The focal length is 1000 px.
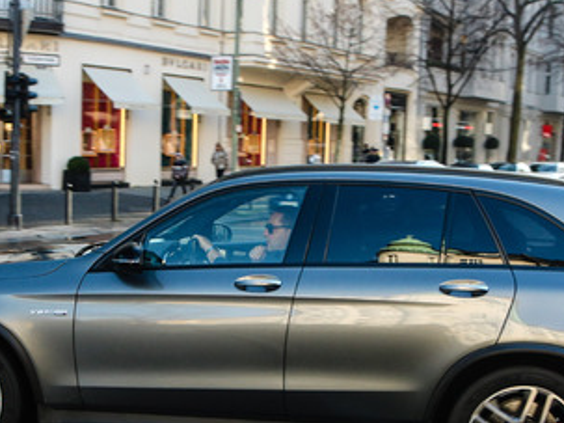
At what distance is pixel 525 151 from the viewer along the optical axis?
69.3m

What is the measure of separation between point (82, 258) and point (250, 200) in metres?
0.96

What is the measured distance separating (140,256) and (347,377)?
48.9 inches

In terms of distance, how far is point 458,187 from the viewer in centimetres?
513

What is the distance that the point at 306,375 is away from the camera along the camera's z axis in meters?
4.96

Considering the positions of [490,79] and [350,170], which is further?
[490,79]

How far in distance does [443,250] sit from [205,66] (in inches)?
1274

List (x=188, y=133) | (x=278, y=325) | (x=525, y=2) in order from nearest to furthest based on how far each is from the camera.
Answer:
(x=278, y=325) < (x=188, y=133) < (x=525, y=2)

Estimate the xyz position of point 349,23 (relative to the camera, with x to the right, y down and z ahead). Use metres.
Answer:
(2.71, -7.63, 40.99)

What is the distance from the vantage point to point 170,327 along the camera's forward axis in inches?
199

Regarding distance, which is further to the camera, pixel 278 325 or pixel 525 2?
pixel 525 2

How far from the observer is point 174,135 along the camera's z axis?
35741 mm

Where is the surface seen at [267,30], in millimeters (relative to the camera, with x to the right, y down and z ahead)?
(-570, -6784, 37865)

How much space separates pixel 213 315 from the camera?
5.02 meters

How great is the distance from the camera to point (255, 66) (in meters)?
37.7

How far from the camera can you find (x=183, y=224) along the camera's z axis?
17.4 ft

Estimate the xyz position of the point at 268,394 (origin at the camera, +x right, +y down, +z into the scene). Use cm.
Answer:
(-7, 92, 500)

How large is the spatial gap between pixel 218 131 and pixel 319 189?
1283 inches

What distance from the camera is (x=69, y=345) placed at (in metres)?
5.16

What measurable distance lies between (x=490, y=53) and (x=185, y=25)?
30.5m

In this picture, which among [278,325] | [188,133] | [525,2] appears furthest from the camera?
[525,2]

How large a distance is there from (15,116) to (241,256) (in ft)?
58.0

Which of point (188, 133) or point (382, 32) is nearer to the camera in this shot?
point (188, 133)
